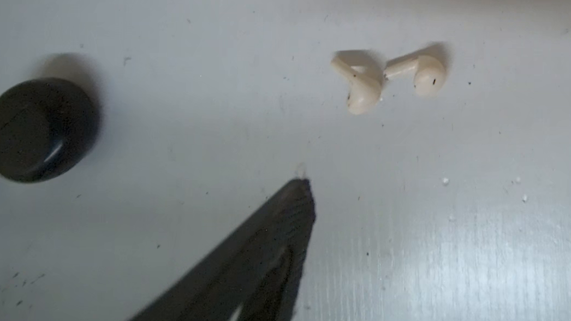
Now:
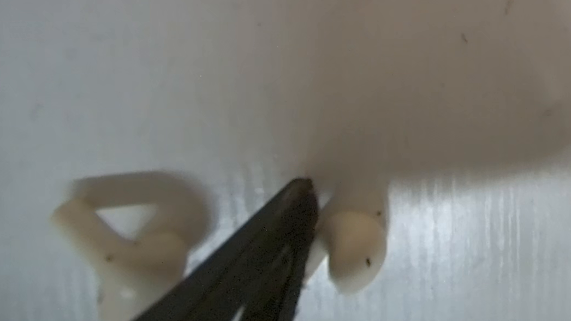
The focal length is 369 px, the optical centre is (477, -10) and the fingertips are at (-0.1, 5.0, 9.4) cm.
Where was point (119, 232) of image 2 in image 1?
[356, 70]
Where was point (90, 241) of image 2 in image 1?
[346, 70]
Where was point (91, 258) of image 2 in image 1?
[347, 75]
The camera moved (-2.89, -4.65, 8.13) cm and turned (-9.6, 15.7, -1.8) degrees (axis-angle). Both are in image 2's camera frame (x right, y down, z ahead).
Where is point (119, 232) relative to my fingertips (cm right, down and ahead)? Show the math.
Same point in image 1: (356, 70)
Lens distortion: small
With the camera's turn undone = (356, 70) rotated by (9.6, -15.7, 1.8) degrees = (232, 7)
Parallax in y = 7 − 232 = -225 px
Pixels from centre = 7 − (-10) = 17 px
Depth = (focal length × move down − pixels from centre × move ahead) / parallax = (369 × (-4.65) − 17 × 8.13) / (-225) = (-1715.85 − 138.21) / (-225) = -1854.06 / (-225) = 8.2 cm
Right of the camera ≈ -7.9 cm
Down from the camera ≈ 5.1 cm
Offset = (right, down, depth) − fingertips = (-7.9, 5.1, 8.2) − (-0.1, 5.0, 9.4) = (-7.8, 0.1, -1.2) cm
Is that point where the fingertips would close? no
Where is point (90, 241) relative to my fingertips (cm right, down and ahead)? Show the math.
Same point in image 1: (346, 70)
Lens distortion: small
With the camera's turn undone = (346, 70) rotated by (9.6, -15.7, 1.8) degrees = (219, 7)
Parallax in y = 7 − 241 = -234 px
Pixels from centre = 7 − (-10) = 17 px
Depth = (focal length × move down − pixels from centre × move ahead) / parallax = (369 × (-4.65) − 17 × 8.13) / (-234) = (-1715.85 − 138.21) / (-234) = -1854.06 / (-234) = 7.9 cm
Right of the camera ≈ -8.3 cm
Down from the camera ≈ 5.1 cm
Offset = (right, down, depth) − fingertips = (-8.3, 5.1, 7.9) − (-0.1, 5.0, 9.4) = (-8.2, 0.1, -1.5) cm
Is that point where the fingertips would close? no
